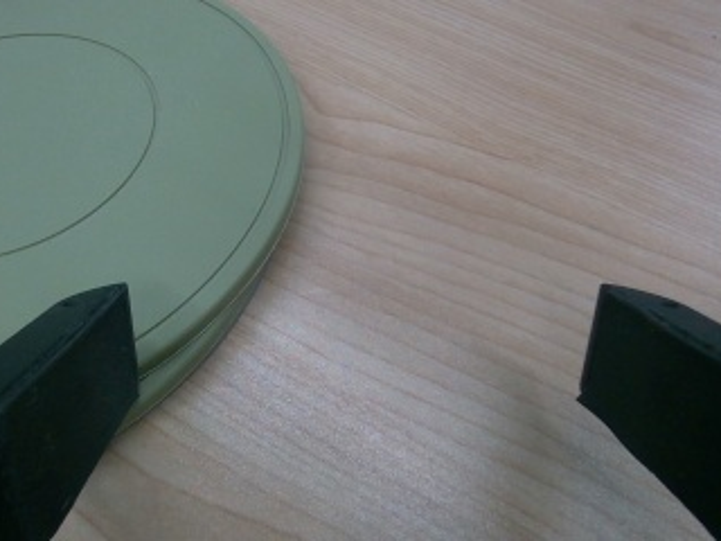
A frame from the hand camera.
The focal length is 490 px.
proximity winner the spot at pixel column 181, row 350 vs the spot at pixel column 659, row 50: The spot at pixel column 181, row 350.
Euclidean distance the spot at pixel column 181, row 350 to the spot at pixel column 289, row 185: 4.4 centimetres.
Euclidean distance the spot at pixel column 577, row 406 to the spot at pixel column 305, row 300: 6.8 centimetres.
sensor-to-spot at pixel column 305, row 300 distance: 12.3 centimetres.
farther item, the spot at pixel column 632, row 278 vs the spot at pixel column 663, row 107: The spot at pixel column 663, row 107.
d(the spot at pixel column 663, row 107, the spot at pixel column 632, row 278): 7.2 centimetres.
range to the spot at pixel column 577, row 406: 11.6 centimetres.
